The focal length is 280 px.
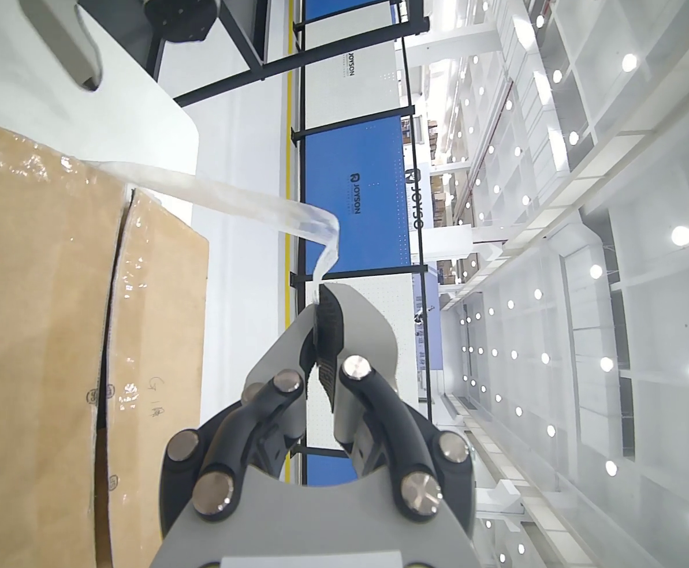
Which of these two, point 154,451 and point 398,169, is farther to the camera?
point 398,169

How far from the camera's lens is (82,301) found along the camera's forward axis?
0.548 feet

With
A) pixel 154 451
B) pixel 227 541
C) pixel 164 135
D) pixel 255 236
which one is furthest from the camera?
pixel 255 236

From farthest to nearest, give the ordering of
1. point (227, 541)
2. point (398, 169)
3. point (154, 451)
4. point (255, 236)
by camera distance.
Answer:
point (398, 169), point (255, 236), point (154, 451), point (227, 541)

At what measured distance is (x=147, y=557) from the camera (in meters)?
0.19

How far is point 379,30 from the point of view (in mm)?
548

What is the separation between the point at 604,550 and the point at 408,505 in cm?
558.3

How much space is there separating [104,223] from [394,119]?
2.93 meters

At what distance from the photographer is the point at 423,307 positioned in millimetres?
2313

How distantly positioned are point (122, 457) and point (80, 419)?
1.84 inches

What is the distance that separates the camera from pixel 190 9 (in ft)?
0.60

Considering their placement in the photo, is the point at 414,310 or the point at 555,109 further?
the point at 555,109

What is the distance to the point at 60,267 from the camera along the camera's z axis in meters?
0.16

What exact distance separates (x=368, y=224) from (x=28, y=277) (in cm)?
246.3

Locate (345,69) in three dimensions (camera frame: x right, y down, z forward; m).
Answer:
(0.005, -2.186, 2.809)

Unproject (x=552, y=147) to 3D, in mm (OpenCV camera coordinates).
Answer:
(2815, -1834, 3757)

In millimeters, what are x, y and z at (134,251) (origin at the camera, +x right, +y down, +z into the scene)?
(-167, -24, 208)

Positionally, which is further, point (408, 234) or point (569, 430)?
point (569, 430)

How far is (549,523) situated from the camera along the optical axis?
3.66 meters

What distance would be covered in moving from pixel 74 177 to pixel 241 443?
0.708 ft

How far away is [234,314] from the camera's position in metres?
1.67

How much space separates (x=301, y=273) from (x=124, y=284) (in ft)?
7.92

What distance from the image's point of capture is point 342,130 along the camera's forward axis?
273.5 cm
